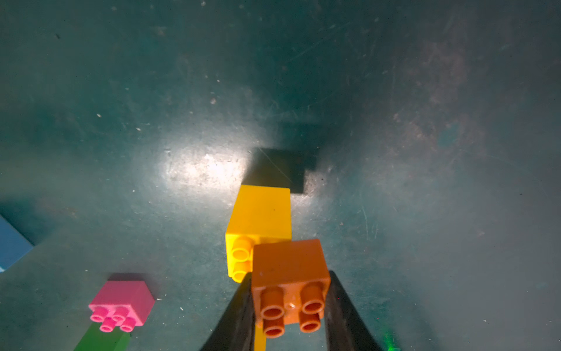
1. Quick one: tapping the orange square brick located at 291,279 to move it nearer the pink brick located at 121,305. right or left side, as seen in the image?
right
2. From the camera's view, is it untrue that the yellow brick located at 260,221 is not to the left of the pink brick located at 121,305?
no
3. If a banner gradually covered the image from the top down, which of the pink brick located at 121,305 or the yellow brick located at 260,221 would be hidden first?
the yellow brick
